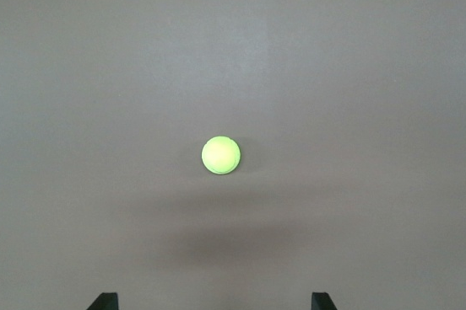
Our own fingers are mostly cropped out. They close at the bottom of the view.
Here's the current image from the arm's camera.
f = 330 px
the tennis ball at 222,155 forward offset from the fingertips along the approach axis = 15.2 inches.
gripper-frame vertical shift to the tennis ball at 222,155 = Up: 2.4 inches.
